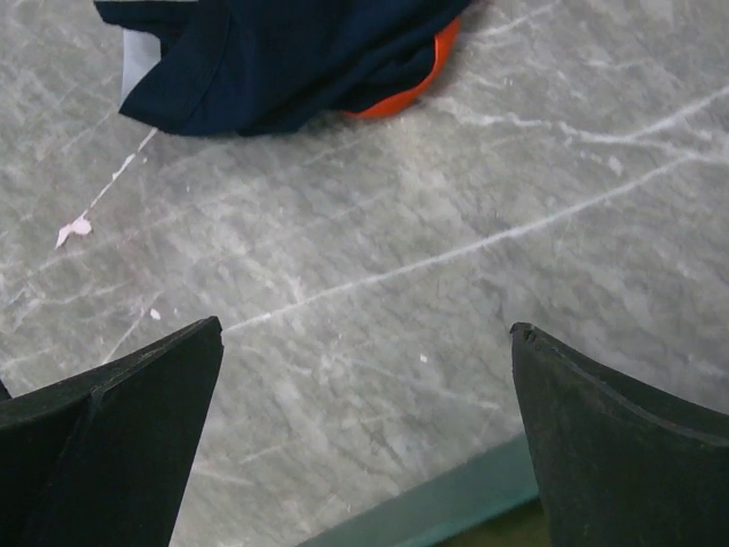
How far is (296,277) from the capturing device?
0.29m

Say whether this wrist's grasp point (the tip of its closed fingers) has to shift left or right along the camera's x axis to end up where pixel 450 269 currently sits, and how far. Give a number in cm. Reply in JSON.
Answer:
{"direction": "right", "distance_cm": 4.6}

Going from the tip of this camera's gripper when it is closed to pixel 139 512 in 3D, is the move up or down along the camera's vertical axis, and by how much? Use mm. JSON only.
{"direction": "down", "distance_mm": 31}

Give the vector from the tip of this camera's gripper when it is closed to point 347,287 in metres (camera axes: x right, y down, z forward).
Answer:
(-0.008, -0.010, 0.127)

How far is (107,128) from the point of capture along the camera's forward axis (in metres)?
0.32

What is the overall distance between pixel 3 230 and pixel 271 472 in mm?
252

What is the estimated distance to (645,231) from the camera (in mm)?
231

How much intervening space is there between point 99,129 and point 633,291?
330mm

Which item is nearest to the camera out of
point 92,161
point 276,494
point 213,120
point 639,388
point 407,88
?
point 639,388

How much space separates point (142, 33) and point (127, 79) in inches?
1.17

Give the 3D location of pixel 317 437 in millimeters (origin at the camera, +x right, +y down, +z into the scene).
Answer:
(-27, 94, 287)

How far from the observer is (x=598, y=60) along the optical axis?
0.23 m

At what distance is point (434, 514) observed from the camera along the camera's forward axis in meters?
0.26

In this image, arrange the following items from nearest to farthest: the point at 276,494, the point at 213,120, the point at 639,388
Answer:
1. the point at 639,388
2. the point at 213,120
3. the point at 276,494

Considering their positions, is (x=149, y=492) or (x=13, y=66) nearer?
(x=149, y=492)

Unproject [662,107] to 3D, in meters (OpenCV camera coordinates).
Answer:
(0.141, -0.078, 0.226)

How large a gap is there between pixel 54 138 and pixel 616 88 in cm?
34.4

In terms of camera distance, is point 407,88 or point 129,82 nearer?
point 407,88

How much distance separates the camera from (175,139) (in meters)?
0.30

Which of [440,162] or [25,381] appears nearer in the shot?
[440,162]

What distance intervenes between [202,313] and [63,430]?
0.763 ft

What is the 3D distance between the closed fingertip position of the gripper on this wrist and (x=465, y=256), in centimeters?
12.3

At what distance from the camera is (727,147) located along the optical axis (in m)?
0.22

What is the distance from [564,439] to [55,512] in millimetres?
94

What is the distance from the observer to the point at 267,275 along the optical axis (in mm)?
291

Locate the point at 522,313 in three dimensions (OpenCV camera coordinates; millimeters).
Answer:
(81, 21, 250)

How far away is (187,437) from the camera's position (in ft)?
0.41
